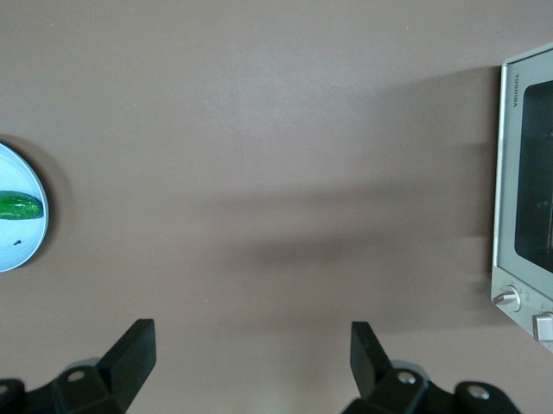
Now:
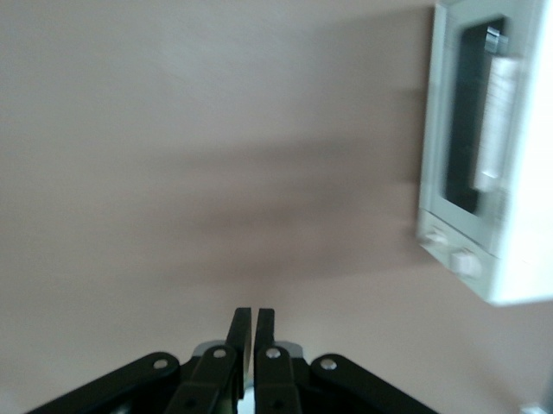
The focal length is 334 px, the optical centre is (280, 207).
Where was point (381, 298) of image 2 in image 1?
[450, 359]
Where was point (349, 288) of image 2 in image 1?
[414, 345]
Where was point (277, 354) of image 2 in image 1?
on the gripper
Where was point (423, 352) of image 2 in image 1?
out of view
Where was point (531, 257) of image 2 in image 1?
out of view
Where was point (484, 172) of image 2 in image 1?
out of view
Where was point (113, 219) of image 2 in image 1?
[189, 261]
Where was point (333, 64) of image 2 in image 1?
[397, 122]
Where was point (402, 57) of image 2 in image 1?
[467, 114]
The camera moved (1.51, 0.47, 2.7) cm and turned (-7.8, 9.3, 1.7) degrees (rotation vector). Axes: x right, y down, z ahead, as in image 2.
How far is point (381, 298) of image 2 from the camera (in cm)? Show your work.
Match in image 1: (450, 359)
Lens distortion: small
Without the rotation = (450, 359) rotated by (7.8, -9.3, -1.7) degrees = (383, 296)
Shift in x = 383 - 381 = 2 px, too small to triangulate
Depth ~ 62.5 cm
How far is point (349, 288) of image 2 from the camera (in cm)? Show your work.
Match in image 1: (414, 345)
Lens distortion: small
Without the rotation = (414, 345) rotated by (7.8, -9.3, -1.7) degrees = (353, 286)
Shift in x = 353 - 349 = 4 px, too small to triangulate
Depth ~ 60.8 cm
